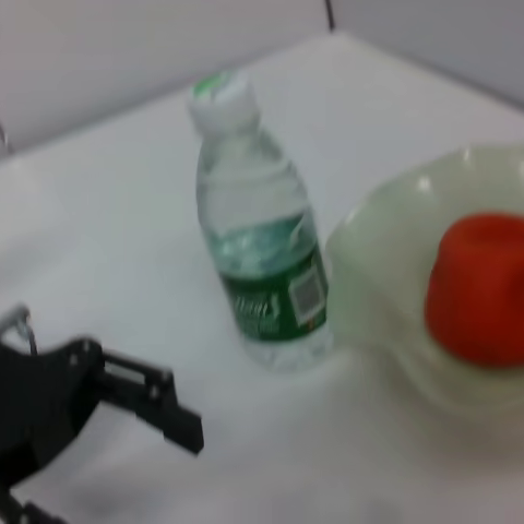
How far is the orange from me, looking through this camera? The orange lies at roughly 32.7 cm from the camera.
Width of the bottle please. The span of the bottle from edge to edge is 5.7 cm.
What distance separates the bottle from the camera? The bottle is at a depth of 33.6 cm.
